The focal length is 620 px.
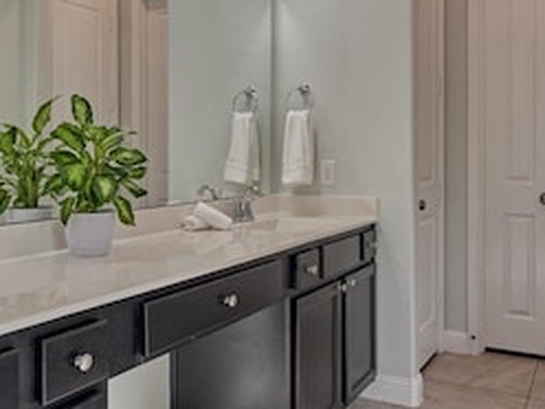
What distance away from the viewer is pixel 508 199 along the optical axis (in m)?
3.35

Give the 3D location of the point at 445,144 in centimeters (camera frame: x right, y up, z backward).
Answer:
(95, 35, -341)

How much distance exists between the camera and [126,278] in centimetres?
138

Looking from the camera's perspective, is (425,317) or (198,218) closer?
(198,218)

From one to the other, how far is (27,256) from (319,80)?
1.63 meters

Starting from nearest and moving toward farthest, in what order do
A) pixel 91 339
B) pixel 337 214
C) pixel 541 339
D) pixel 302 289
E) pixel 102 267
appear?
pixel 91 339 < pixel 102 267 < pixel 302 289 < pixel 337 214 < pixel 541 339

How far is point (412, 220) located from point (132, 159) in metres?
1.45

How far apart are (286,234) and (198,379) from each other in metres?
0.62

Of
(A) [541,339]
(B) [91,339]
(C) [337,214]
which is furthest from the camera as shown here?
(A) [541,339]

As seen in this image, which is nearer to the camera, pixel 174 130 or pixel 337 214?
pixel 174 130

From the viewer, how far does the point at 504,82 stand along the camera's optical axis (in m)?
3.29

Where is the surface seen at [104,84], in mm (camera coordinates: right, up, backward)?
(-558, 401, -2001)

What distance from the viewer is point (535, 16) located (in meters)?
3.19

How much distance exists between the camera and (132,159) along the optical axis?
1.67 m

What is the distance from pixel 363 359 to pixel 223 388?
70cm

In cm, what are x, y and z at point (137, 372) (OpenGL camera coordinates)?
(-46, -56, -213)

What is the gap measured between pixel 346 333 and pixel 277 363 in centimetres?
46

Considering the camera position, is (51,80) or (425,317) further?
(425,317)

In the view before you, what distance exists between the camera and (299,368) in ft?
6.96

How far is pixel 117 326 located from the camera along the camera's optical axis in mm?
1298

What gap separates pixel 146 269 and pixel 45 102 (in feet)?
2.11

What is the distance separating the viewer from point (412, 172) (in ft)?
8.83

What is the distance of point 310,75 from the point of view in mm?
2872
